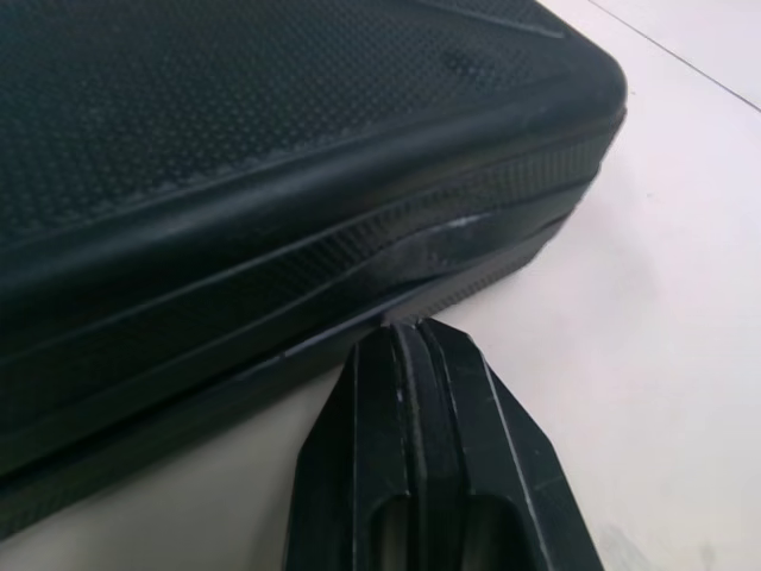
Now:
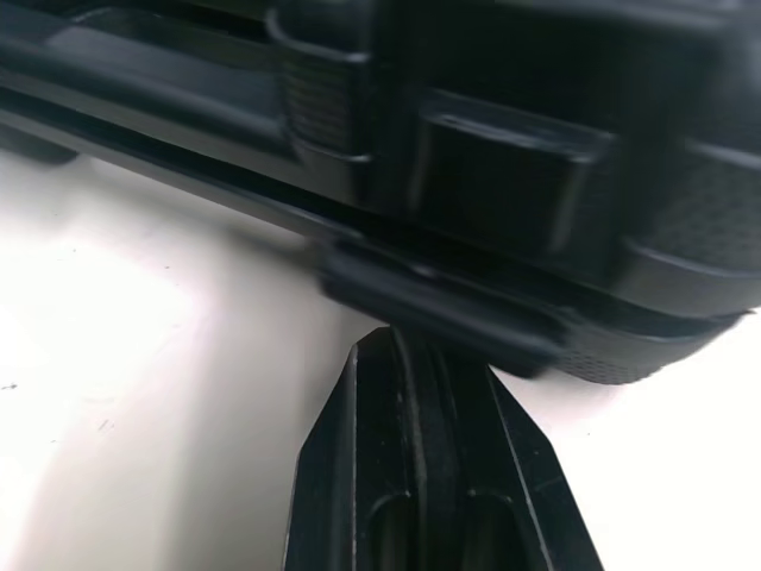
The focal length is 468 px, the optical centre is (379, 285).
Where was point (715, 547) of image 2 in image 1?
out of view
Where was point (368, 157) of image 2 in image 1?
moved
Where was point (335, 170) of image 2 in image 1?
moved
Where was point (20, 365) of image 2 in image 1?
out of view
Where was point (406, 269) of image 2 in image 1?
moved
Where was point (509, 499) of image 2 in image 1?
on the gripper
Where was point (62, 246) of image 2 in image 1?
out of view
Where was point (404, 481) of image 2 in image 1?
on the gripper
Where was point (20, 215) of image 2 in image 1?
out of view
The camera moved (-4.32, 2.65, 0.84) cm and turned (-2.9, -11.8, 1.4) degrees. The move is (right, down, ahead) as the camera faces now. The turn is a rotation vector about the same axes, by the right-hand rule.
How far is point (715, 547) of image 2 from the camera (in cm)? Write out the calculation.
In image 1: out of view, so can't triangulate
Depth by eye ≈ 8.1 cm
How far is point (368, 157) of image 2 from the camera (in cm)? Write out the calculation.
In image 1: it moved, so can't triangulate
Depth by eye ≈ 5.7 cm
